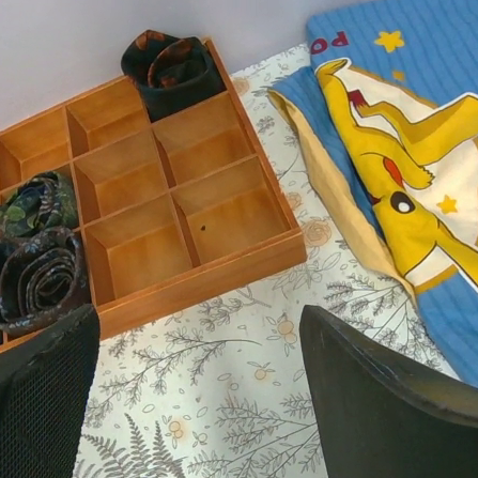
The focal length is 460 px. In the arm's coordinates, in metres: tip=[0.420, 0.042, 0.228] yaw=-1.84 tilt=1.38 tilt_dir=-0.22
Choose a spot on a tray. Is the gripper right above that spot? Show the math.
Tray: pixel (187, 229)
Where the gripper would land: (289, 425)
Error right in the picture ≈ -0.073 m
Error up in the picture ≈ 0.171 m
Picture right, in the arm's axes = (cos(yaw), sin(yaw)) = (cos(-1.84), sin(-1.84)) = (-0.266, -0.964)
Picture up, in the arm's axes = (-sin(yaw), cos(yaw)) = (0.964, -0.266)
Move = error right * picture right + error up * picture up = -0.073 * (-0.266, -0.964) + 0.171 * (0.964, -0.266) = (0.184, 0.025) m
New position = tip + move = (0.420, 0.042) + (0.184, 0.025) = (0.604, 0.067) m
Distance to move = sqrt(0.184^2 + 0.025^2) = 0.186 m
Lined up (within 0.02 m)? 0.186 >= 0.02, so no
